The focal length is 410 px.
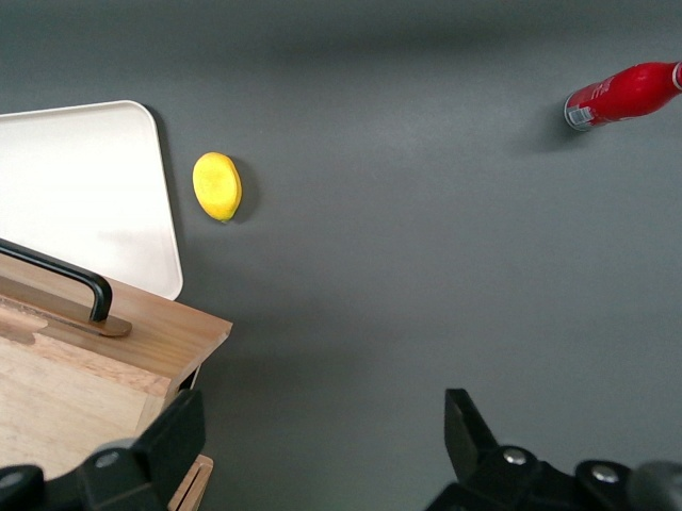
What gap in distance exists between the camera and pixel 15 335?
26.6 centimetres

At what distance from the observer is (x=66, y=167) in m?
0.538

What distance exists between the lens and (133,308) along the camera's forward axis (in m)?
0.357

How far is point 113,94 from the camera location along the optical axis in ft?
1.730

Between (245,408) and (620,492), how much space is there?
571mm

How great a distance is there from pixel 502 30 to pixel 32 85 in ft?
1.998

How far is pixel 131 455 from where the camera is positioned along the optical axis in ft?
0.348

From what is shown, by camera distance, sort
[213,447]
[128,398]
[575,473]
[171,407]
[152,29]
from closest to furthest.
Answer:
[575,473] → [171,407] → [128,398] → [152,29] → [213,447]

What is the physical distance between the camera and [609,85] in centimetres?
44.7

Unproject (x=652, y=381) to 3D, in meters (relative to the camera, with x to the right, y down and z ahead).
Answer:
(0.448, 0.184, 0.593)

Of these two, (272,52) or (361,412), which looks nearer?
(272,52)

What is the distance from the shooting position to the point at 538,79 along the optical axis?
532 millimetres

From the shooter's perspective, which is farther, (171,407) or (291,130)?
(291,130)

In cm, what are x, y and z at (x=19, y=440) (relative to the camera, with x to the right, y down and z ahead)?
(-27.9, 15.8, 34.8)

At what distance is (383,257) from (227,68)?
0.319 metres

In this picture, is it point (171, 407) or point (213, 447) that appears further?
point (213, 447)

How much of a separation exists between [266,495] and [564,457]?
449mm

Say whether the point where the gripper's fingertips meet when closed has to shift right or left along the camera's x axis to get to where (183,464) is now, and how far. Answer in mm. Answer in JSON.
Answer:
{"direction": "left", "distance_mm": 40}

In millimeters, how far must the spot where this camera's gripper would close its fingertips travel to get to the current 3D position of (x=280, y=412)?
477

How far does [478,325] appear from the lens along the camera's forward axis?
577 millimetres

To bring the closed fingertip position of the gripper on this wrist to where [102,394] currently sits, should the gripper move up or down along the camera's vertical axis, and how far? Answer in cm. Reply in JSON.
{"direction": "down", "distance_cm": 5.8}

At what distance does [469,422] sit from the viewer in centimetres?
11.4

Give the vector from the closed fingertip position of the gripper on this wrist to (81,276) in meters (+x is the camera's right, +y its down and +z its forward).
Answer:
(-0.183, -0.039, 0.141)

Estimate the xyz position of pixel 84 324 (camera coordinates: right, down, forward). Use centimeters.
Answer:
(-18.6, 4.9, 29.0)

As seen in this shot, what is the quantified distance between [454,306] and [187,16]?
517 mm

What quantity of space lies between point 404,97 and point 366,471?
0.534 metres

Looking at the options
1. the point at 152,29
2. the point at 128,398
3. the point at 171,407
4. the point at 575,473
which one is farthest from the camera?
the point at 152,29
